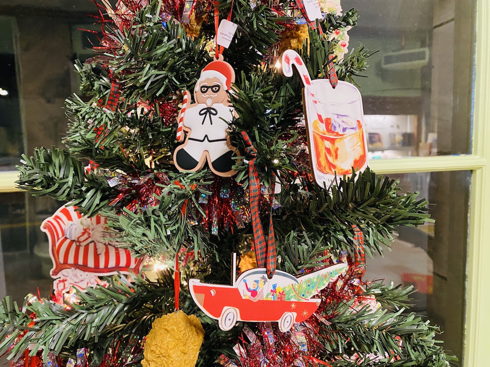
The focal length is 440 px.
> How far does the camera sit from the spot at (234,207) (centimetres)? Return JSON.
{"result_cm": 40.5}
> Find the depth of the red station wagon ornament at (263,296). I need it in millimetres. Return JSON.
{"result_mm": 357}
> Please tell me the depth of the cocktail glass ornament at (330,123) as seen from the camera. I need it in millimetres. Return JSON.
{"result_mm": 370}
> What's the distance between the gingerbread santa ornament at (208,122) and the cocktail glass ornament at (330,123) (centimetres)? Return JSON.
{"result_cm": 10.4}
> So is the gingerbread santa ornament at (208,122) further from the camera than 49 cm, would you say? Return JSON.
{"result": false}
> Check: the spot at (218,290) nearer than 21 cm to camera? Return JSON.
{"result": false}
